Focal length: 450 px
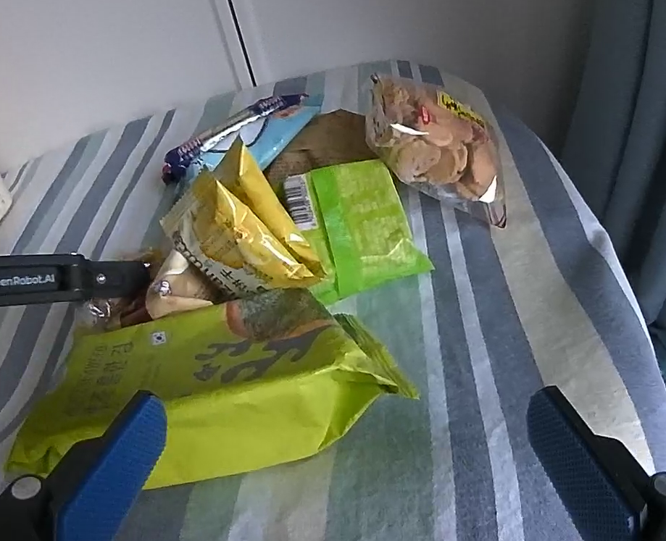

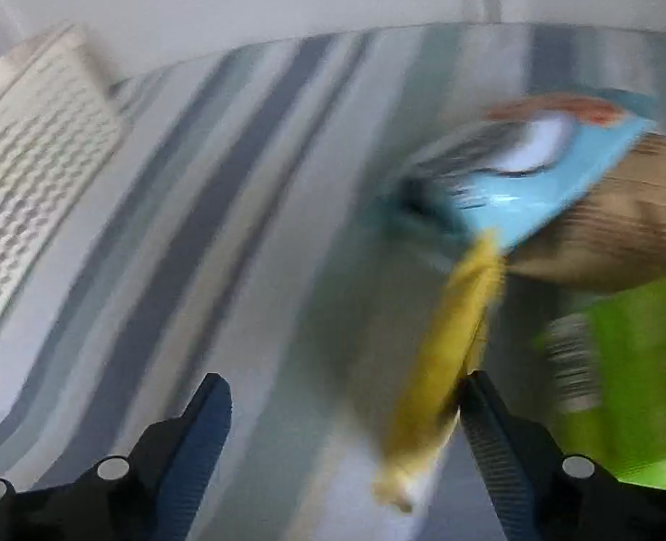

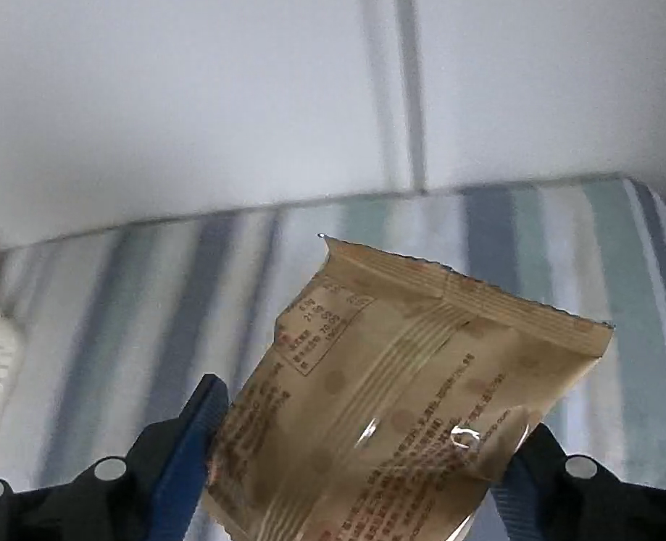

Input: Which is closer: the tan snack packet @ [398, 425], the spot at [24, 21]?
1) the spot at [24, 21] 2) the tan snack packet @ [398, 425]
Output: 2
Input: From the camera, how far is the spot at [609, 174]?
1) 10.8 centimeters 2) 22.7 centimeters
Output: 2
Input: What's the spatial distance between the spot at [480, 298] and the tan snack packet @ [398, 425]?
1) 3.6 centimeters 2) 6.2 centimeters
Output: 1
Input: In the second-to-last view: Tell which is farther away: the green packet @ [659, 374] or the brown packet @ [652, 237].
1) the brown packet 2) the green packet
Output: 1
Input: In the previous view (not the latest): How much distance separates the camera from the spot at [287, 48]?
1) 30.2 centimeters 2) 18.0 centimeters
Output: 1
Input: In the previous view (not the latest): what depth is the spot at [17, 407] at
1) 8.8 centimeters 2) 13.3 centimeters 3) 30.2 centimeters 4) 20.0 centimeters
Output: 4
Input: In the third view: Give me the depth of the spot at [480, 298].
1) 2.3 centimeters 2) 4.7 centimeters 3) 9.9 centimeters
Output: 3
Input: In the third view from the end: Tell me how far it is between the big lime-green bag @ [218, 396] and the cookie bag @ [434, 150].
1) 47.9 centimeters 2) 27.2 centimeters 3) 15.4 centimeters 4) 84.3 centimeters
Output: 3
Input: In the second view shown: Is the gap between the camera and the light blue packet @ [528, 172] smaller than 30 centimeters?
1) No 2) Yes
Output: 2
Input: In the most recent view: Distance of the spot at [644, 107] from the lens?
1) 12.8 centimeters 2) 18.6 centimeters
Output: 2
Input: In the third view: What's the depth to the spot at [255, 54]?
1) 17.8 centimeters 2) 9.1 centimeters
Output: 1
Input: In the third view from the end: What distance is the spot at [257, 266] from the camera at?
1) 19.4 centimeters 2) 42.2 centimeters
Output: 1
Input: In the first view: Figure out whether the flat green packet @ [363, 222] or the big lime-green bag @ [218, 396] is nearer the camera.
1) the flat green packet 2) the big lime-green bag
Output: 2
